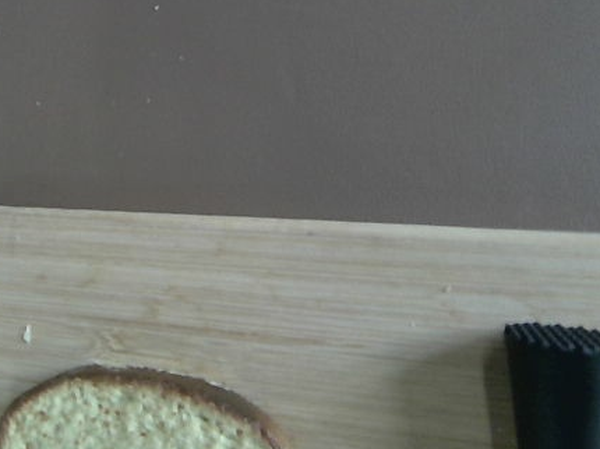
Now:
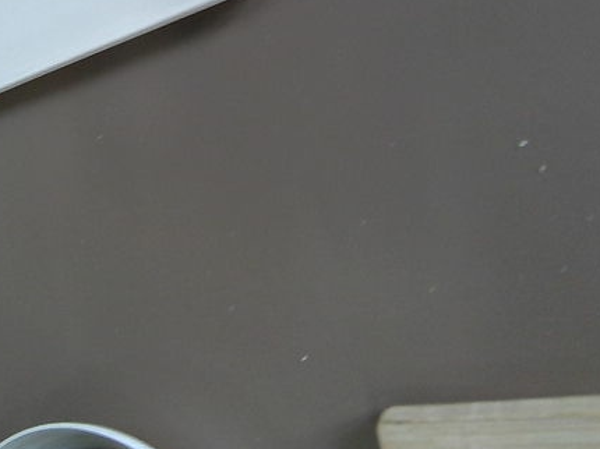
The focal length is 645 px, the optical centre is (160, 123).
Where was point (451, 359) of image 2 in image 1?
[32, 168]
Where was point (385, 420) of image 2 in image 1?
out of view
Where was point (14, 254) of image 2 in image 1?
out of view
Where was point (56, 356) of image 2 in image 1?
out of view
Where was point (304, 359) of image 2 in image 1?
out of view
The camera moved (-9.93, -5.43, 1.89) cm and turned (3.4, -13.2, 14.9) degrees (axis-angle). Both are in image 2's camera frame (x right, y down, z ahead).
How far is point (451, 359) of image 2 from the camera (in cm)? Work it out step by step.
Same point in image 1: (32, 168)
Lens distortion: small
With the camera's turn undone = (32, 168) rotated by (-3.4, 13.2, -14.9) degrees = (201, 217)
Disparity in x = 201 − 451 = -250 px
Pixels from centre = 201 − 160 = 41 px
Depth = (focal length × move right − pixels from centre × move ahead) / disparity = (645 × (-9.93) − 41 × 1.89) / (-250) = (-6404.85 − 77.49) / (-250) = -6482.34 / (-250) = 25.9 cm
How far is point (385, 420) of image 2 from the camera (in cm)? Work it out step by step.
Same point in image 1: out of view, so can't triangulate
Depth ≈ 25.8 cm
